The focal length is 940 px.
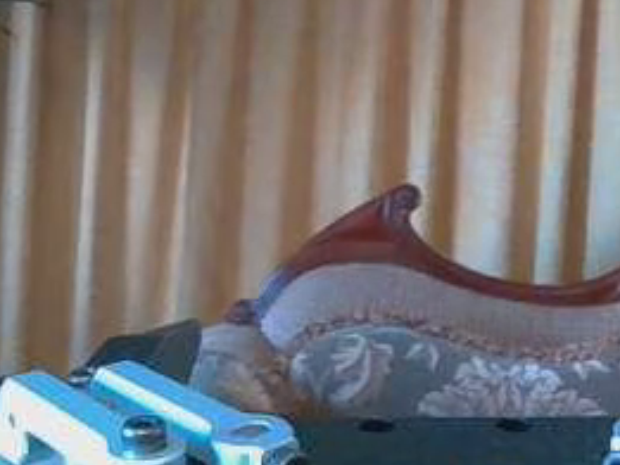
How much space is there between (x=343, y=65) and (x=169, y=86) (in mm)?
460

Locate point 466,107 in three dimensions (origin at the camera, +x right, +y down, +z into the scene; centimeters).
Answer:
(40.4, -32.2, 236.8)

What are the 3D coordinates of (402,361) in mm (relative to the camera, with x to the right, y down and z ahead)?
(163, 221, 1650)

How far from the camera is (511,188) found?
7.794 ft

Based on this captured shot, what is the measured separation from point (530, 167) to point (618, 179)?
22.5 centimetres

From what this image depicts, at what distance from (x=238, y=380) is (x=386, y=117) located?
101.0 cm

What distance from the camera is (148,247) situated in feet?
8.286

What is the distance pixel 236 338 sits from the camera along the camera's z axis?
1.829m

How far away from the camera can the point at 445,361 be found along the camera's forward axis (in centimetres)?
166.1

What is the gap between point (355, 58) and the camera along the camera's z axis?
7.835 ft

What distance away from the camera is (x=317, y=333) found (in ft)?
5.581

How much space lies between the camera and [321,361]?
5.451 feet

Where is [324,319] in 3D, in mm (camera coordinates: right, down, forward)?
(28, 154, 1742)

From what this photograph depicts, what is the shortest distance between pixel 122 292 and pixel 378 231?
91.4cm

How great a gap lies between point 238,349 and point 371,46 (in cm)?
97.8

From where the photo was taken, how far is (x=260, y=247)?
8.163ft

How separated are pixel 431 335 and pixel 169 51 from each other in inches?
45.78

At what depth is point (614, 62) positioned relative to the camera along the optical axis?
2.303 meters
